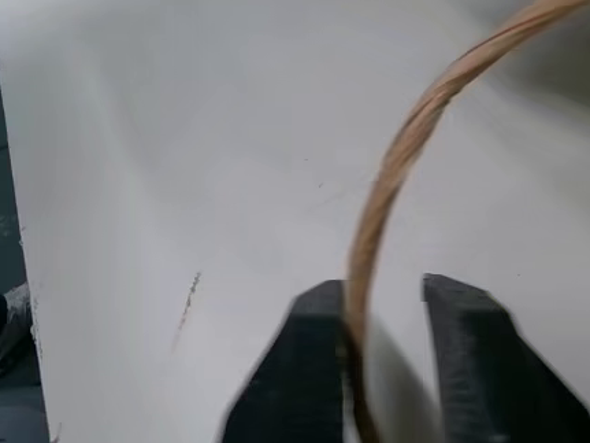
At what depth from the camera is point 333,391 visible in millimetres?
66

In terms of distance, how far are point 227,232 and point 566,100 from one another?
87 mm

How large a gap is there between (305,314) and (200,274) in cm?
6.1

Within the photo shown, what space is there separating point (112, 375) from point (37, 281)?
0.041 m

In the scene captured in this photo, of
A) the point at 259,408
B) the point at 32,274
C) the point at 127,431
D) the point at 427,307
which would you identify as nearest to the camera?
the point at 259,408

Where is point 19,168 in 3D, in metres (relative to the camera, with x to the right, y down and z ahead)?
(-0.088, -0.017, 0.179)

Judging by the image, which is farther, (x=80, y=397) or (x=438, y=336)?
(x=80, y=397)

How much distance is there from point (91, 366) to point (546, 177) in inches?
4.44

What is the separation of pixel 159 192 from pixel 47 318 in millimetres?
44

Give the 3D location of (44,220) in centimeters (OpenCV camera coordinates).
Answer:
(-7.3, 0.0, 16.2)

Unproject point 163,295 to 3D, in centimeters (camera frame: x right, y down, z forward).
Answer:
(-3.2, 1.8, 13.4)

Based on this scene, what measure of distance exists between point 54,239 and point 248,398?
11.0 centimetres

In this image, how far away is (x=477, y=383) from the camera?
6.5 cm

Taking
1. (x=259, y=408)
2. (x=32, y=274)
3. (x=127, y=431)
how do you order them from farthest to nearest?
(x=32, y=274), (x=127, y=431), (x=259, y=408)

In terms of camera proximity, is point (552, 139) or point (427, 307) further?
point (552, 139)

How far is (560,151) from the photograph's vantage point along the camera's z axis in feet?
0.390

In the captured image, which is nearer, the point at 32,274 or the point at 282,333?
the point at 282,333

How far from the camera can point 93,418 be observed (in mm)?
120

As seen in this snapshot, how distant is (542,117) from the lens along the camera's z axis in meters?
0.123

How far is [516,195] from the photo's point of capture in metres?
0.114

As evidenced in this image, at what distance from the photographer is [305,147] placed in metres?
0.145

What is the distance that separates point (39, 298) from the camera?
0.146 meters

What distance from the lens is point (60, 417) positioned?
122 mm
